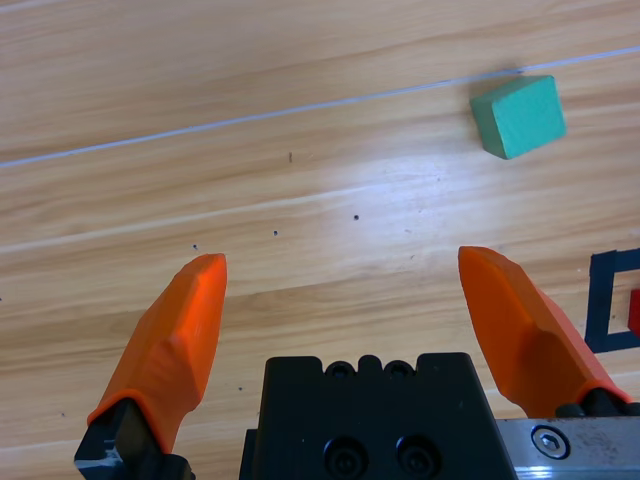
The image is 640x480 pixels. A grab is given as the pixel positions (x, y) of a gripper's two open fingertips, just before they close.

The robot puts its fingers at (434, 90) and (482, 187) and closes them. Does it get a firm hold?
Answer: No

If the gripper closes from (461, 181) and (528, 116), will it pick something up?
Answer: No

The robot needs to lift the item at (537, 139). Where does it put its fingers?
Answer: [[462, 152], [562, 92]]

